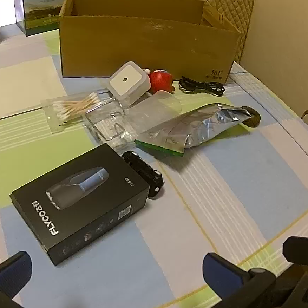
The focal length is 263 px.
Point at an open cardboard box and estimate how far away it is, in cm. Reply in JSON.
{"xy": [146, 47], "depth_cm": 41.5}
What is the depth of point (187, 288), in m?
0.260
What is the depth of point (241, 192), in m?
0.338
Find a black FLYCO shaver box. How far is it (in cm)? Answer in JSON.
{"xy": [79, 203], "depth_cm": 25.8}
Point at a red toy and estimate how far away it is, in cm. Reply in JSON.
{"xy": [161, 79], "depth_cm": 41.9}
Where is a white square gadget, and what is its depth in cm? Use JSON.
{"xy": [127, 82], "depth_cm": 40.6}
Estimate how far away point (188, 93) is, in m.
0.465
